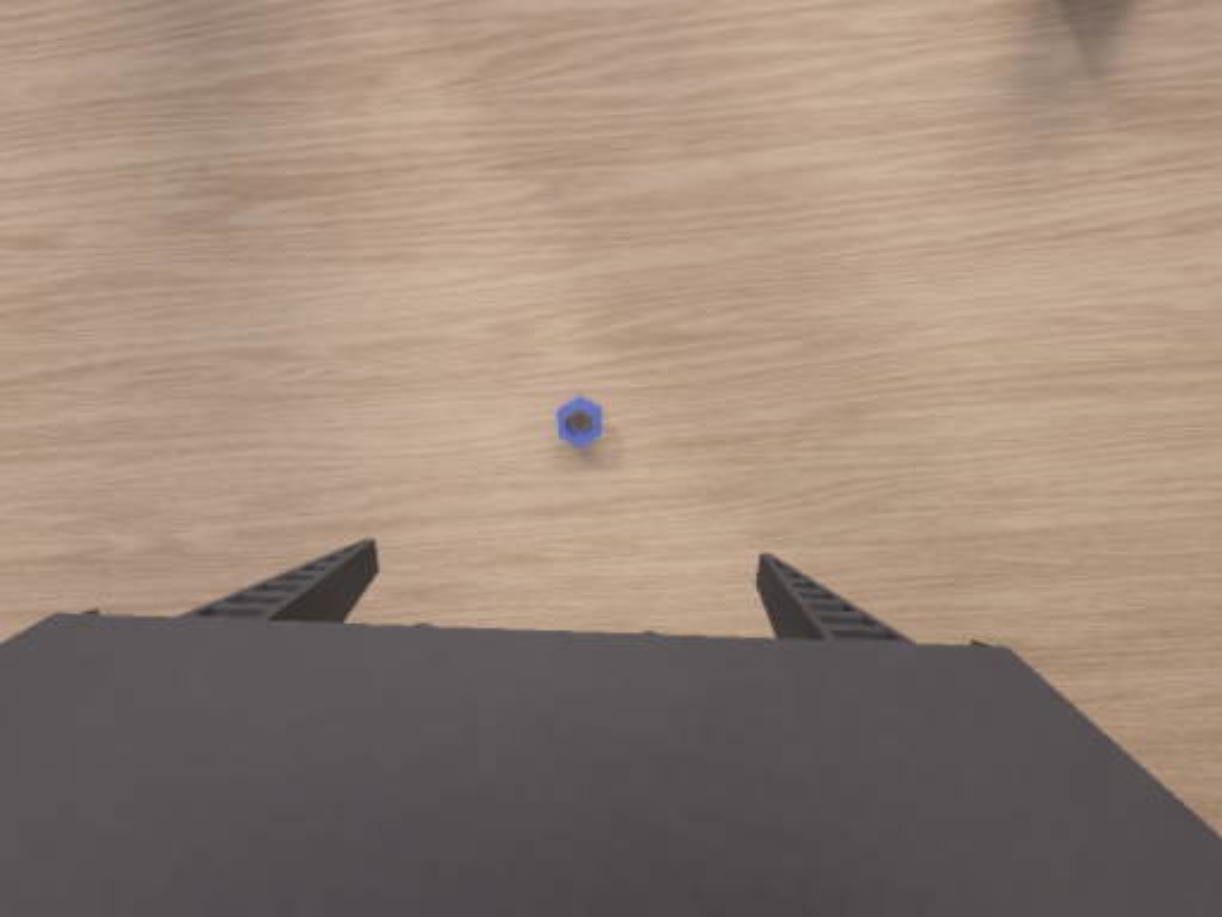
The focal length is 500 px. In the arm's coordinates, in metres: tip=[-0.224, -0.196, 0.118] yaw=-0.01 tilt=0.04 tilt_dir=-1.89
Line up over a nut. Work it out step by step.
Nut: at (576, 433)
Spot straight below the gripper: (591, 440)
Gap right in the image ~ -0.008 m
Gap up in the image ~ 0.002 m
Image right, in the arm's axes = (cos(yaw), sin(yaw)) = (cos(-0.01), sin(-0.01)) = (1.000, -0.010)
Image up, in the arm's axes = (-sin(yaw), cos(yaw)) = (0.010, 1.000)
Move = gap right * image right + gap up * image up = -0.008 * (1.000, -0.010) + 0.002 * (0.010, 1.000) = (-0.008, 0.002) m
Target = tip + move = (-0.224, -0.196) + (-0.008, 0.002) = (-0.232, -0.194) m
Length of the move = sqrt((-0.008)**2 + 0.002**2) = 0.008 m
Lined up before the move (within 0.02 m)? 0.008 < 0.02, so yes
